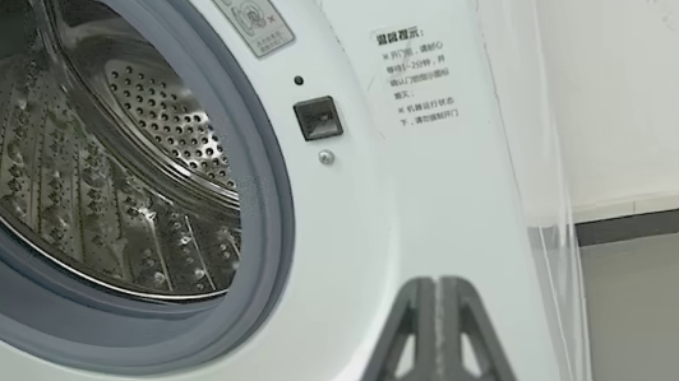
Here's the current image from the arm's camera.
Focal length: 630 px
Measure how far the spot at pixel [266, 135] and the spot at pixel [44, 51] are from each other. Use cm. Round it. Answer in JSON.
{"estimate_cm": 57}
Straight-line distance, the spot at pixel [133, 86] to the spot at pixel [407, 189], in cm? Round it. Answer in JSON.
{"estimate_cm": 61}
Under 37 cm from the camera, the spot at pixel [624, 140]? Answer in JSON.
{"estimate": false}
What depth does the camera see the spot at pixel [133, 86] at, in cm? Round it. Answer in JSON.
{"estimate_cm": 86}
